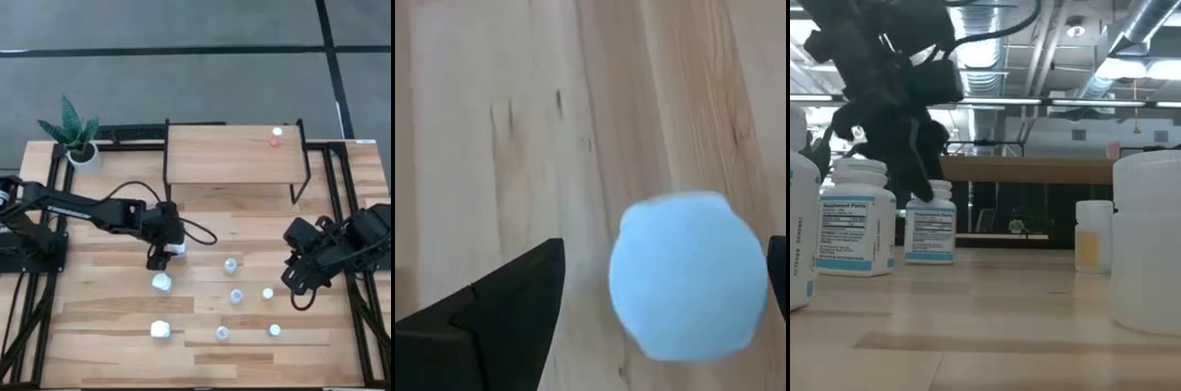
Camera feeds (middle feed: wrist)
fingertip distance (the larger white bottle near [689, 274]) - 2 cm
